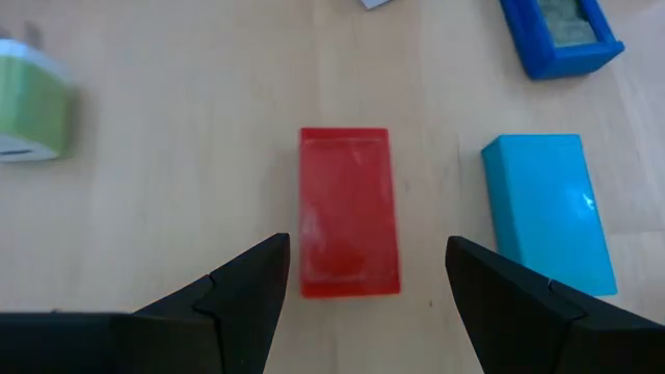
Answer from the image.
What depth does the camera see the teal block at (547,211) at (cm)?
The depth is 12.2 cm.

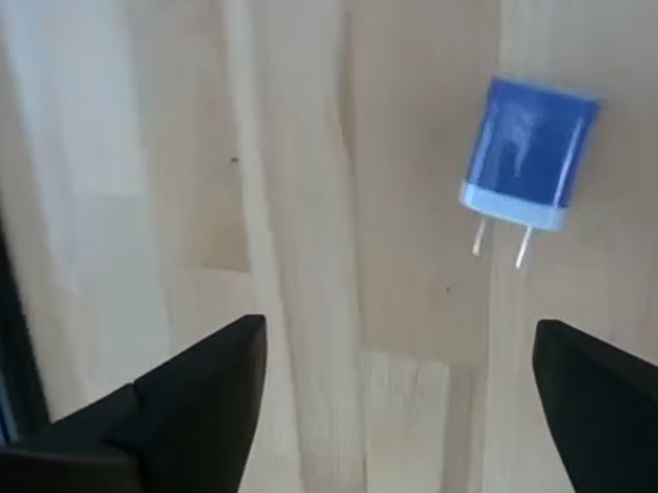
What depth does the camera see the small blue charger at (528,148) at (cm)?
The depth is 13.6 cm.

